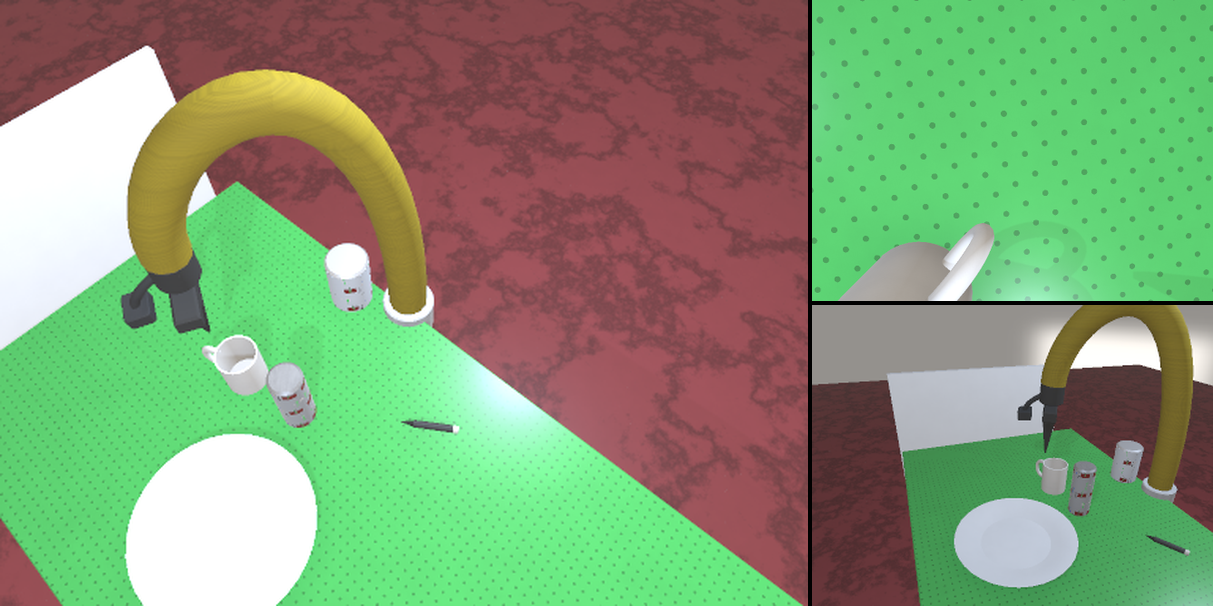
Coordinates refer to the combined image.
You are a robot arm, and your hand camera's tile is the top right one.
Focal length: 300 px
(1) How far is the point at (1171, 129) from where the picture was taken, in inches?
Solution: 7.8 in
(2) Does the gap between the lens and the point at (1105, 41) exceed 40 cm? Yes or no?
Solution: no
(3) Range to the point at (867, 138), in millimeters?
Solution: 182 mm
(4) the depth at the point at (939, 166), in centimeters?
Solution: 18.6 cm
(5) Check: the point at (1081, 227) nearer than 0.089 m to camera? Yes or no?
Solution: no
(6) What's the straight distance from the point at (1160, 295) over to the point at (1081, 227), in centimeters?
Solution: 7.2 cm
